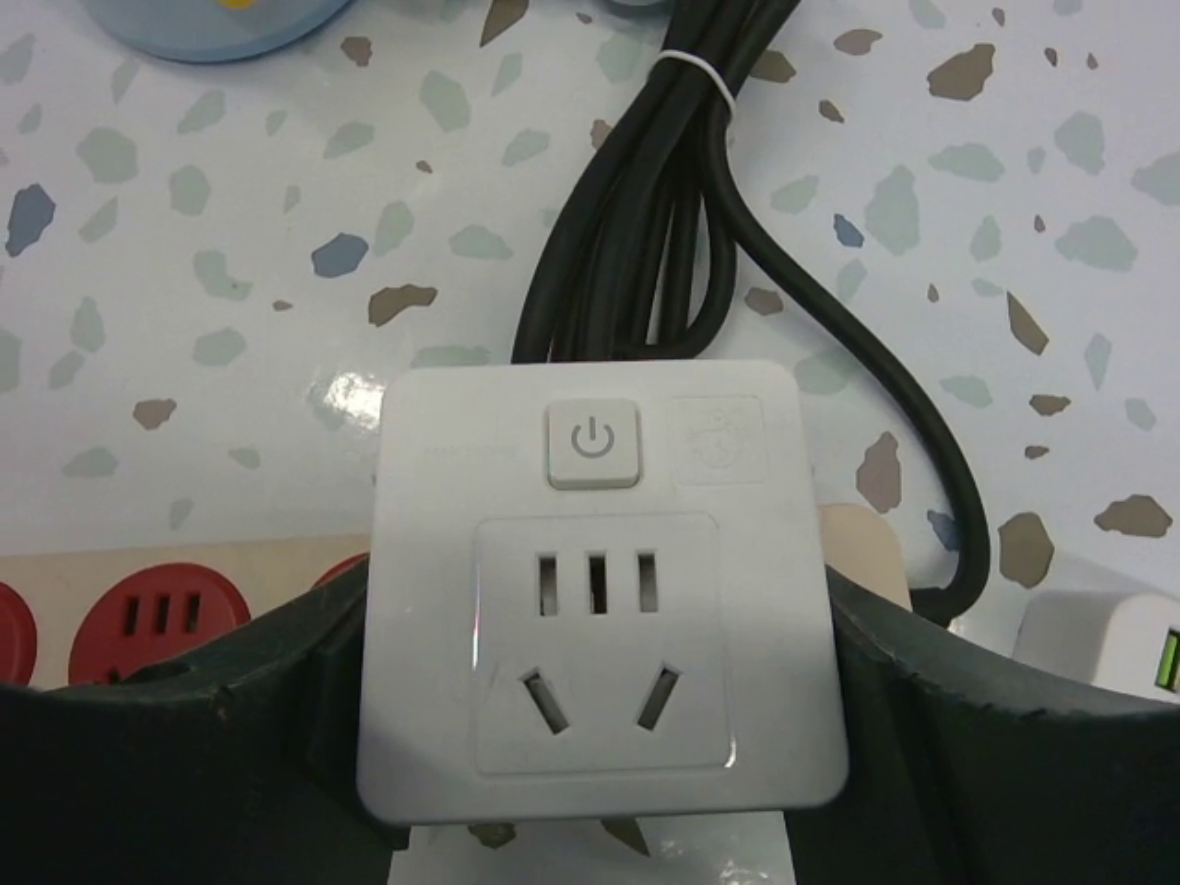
Question: Ignore everything else; how wide is the white square socket block located at column 603, row 649, in metres?
Answer: 0.058 meters

Question: please estimate depth for the white square socket block located at column 603, row 649
Answer in metres.
Answer: 0.089 meters

